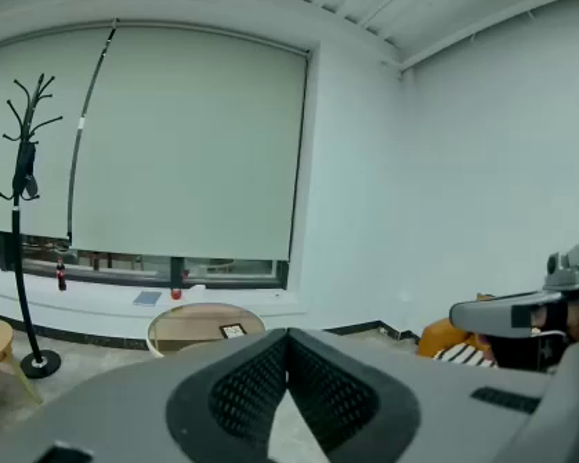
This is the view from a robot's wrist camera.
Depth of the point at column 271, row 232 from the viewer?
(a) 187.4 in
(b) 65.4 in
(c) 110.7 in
b
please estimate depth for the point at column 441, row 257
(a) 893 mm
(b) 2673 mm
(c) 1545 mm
c
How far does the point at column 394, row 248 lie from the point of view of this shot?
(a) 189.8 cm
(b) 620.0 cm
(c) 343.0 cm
a
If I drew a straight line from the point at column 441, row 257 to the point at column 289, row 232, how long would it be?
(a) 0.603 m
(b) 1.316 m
b
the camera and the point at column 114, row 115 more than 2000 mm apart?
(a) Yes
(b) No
b
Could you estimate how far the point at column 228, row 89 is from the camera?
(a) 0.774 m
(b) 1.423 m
b
